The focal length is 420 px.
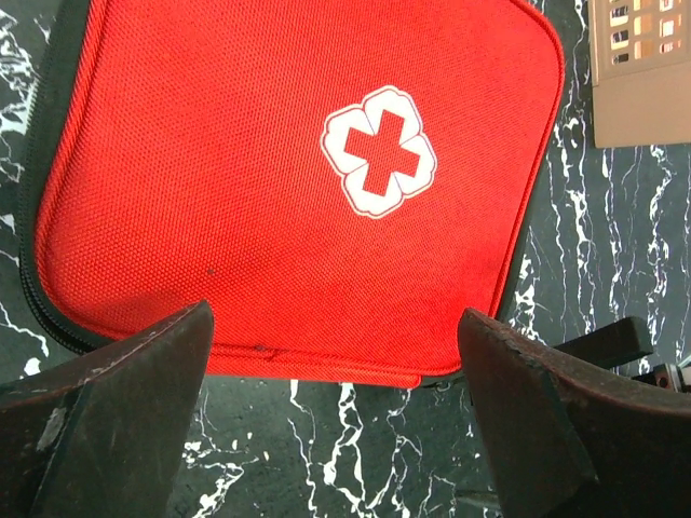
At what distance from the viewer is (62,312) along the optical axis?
158 millimetres

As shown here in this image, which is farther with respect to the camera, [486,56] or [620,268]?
[620,268]

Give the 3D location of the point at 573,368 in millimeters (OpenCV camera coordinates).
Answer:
(51, 23, 91)

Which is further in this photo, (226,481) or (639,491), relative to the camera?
(226,481)

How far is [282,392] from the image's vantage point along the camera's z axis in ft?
1.034

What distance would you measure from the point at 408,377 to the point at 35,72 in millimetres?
261

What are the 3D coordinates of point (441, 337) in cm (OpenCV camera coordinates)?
(6.1, 4.5, 25.3)

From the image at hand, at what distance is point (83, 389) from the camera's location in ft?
0.254

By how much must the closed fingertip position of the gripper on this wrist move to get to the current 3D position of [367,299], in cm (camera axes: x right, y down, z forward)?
(1.7, 0.0, 7.0)

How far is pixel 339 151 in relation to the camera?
19.0 cm

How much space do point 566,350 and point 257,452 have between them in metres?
0.228

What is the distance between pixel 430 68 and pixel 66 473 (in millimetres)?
208

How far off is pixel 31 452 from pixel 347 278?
0.156 m

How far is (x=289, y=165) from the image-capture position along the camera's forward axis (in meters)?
0.182

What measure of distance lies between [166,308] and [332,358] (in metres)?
0.090

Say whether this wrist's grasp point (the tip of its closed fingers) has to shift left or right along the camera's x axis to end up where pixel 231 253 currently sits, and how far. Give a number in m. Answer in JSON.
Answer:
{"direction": "left", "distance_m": 0.044}

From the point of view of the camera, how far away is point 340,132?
0.188m

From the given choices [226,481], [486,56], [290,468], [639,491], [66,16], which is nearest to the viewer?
[639,491]

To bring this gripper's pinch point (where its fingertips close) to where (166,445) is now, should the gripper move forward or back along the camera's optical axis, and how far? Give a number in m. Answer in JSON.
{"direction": "back", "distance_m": 0.036}

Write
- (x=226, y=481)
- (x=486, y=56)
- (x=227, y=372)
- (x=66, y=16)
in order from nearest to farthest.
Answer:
(x=66, y=16) < (x=227, y=372) < (x=486, y=56) < (x=226, y=481)

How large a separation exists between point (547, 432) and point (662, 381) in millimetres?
203

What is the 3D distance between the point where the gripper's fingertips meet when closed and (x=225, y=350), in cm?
7.2

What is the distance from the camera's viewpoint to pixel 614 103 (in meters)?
0.419

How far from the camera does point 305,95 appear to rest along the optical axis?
0.180 meters

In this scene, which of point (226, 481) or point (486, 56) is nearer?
point (486, 56)

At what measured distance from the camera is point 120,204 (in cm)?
16.0

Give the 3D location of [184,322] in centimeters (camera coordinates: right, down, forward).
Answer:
(-4.6, 1.8, 12.6)
